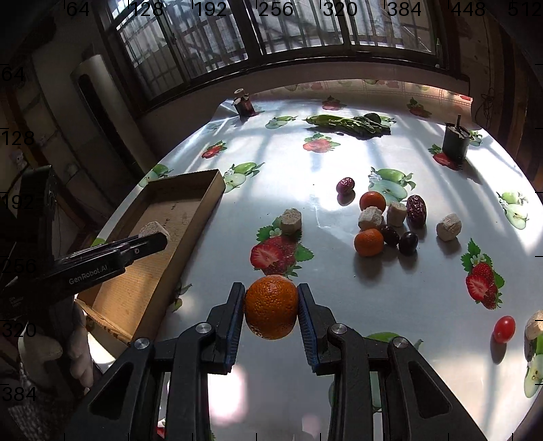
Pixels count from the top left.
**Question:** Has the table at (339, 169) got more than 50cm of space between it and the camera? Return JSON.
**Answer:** {"result": false}

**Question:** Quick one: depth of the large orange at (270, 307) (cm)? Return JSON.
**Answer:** {"result_cm": 10.1}

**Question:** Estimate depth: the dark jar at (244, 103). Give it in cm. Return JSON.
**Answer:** {"result_cm": 58.2}

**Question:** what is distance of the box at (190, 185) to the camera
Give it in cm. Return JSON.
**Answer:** {"result_cm": 36.9}

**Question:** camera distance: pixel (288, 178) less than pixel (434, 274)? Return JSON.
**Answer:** {"result": false}

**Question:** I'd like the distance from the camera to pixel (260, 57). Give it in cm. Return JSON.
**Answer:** {"result_cm": 102.0}

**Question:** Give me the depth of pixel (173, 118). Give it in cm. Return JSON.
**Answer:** {"result_cm": 145.7}

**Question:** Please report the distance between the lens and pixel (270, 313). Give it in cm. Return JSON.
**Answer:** {"result_cm": 10.0}

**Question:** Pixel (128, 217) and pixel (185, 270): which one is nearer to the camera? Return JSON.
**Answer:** {"result": "pixel (185, 270)"}

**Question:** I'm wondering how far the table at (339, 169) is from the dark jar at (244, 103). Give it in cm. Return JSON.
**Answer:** {"result_cm": 46.5}

